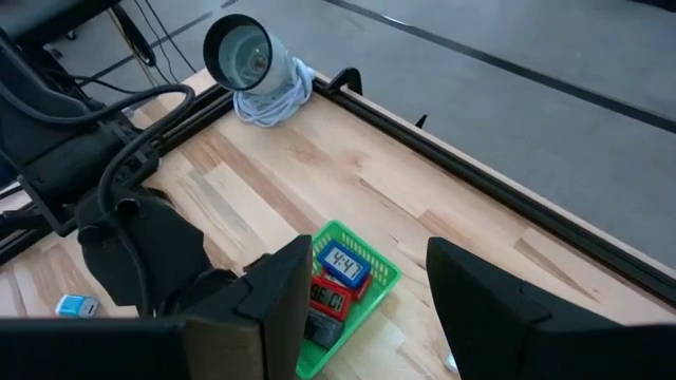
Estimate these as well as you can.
In camera-relative terms, what left/right, up/down and forward/back movement carries the green tray at pixel (311, 353) to the position of the blue clock at pixel (343, 263)? Use cm. Count right and down and forward as positive.
Answer: 3.9, -10.0, 2.9
Is the width of the blue clock under 9 cm? Write 1 for yes and 0 for no.
Answer: 1
